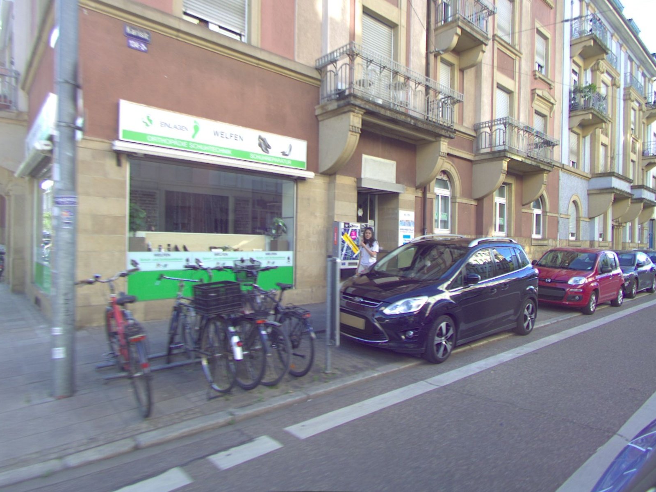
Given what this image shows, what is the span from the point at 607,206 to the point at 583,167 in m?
2.61

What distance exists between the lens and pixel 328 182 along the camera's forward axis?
9.40 metres

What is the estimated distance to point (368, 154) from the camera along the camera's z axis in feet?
32.8

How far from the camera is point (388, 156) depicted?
34.4 ft

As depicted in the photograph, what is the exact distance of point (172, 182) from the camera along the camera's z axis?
36.5 ft

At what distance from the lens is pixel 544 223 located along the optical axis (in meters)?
18.4

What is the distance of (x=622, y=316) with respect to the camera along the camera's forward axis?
30.3 feet

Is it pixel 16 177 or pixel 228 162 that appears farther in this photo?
pixel 16 177

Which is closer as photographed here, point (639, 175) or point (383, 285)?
point (383, 285)

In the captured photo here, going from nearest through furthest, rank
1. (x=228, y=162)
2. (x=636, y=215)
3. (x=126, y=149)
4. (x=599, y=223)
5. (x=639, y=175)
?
(x=126, y=149)
(x=228, y=162)
(x=599, y=223)
(x=636, y=215)
(x=639, y=175)

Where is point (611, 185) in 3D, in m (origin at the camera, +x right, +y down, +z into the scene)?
(14.36, -2.98, 21.20)

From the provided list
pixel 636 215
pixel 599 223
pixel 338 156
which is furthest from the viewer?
pixel 636 215

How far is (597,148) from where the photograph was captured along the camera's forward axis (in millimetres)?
21758

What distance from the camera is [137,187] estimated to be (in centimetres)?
1045

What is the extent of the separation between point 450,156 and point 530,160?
11.6 feet

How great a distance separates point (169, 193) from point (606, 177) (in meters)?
21.5

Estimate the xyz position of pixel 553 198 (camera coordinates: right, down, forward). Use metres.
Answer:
(10.03, -2.06, 18.48)

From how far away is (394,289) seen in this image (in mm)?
5549

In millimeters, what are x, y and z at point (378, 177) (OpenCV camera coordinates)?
(1225, -1613, 10025)

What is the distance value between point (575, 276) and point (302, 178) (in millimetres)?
6845

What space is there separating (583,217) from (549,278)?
13.6m

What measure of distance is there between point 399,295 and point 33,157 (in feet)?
22.0
